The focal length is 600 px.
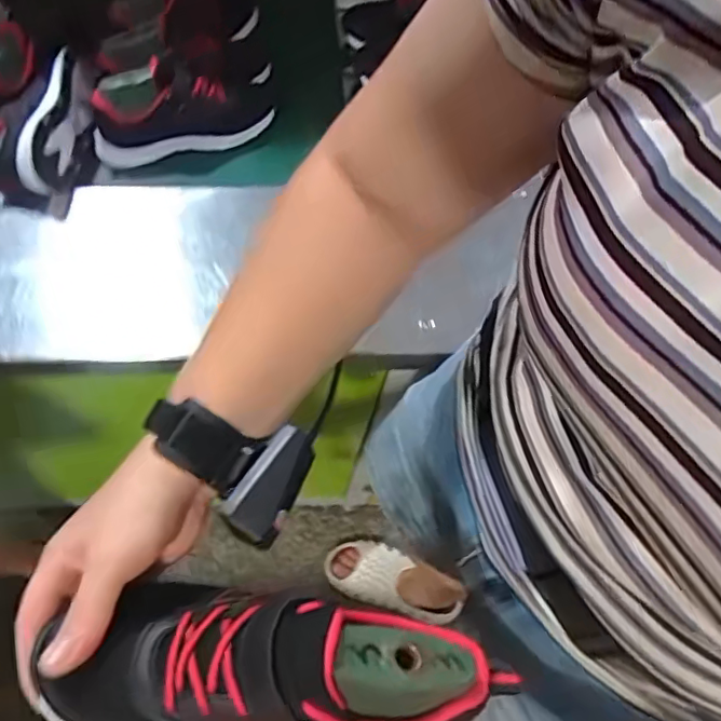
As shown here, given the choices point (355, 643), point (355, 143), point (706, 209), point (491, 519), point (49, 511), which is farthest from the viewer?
point (49, 511)

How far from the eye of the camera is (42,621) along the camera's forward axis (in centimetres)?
31.0

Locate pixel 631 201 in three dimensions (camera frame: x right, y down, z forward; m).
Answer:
(0.081, -0.048, 0.198)

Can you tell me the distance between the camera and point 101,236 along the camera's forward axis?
75.1 cm

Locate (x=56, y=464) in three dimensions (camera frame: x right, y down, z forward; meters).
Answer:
(-0.507, 0.174, 0.946)

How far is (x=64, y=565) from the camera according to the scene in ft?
1.03

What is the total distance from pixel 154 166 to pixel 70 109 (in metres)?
0.12

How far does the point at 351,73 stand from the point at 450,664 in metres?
0.81

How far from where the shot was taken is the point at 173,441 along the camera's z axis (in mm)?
328

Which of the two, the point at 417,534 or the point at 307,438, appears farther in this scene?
the point at 417,534

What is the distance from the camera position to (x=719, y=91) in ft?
0.60

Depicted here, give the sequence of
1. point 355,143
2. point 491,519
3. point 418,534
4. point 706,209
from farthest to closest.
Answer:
point 418,534 > point 491,519 > point 355,143 > point 706,209

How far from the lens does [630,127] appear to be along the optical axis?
201 mm

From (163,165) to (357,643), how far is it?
2.290ft

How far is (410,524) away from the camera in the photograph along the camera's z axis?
60.9cm

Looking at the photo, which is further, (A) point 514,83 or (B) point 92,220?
(B) point 92,220

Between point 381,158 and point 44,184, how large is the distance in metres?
0.54

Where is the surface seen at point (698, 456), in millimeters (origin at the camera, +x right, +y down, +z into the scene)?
(99, 29, 192)

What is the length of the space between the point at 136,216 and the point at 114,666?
0.59 meters

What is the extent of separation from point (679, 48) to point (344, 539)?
3.948 feet

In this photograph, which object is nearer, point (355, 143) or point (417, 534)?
point (355, 143)

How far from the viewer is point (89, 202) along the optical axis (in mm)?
735

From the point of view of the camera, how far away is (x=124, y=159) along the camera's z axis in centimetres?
78.4
